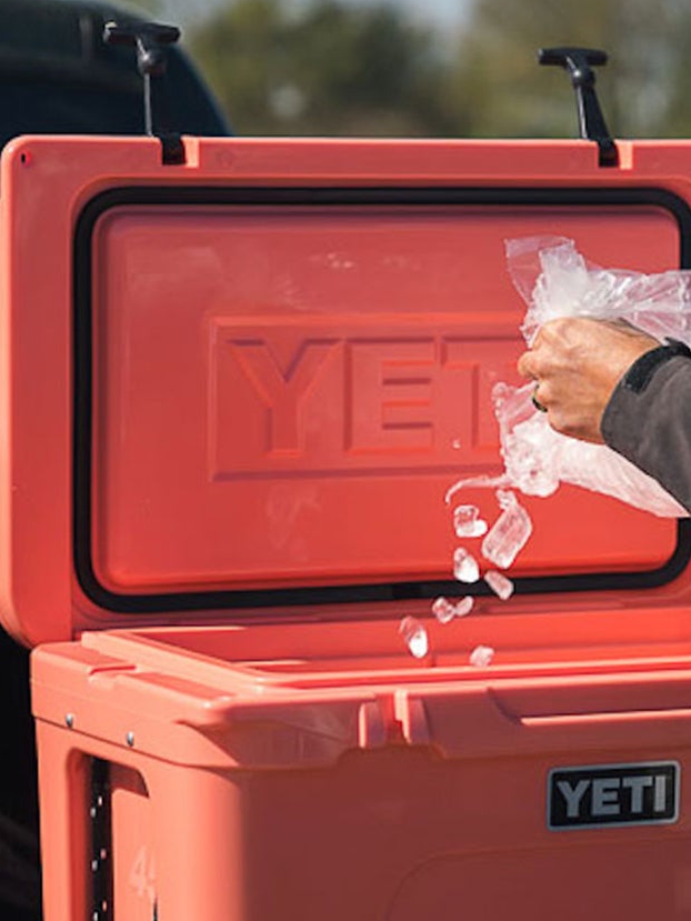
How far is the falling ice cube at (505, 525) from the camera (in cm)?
297.5
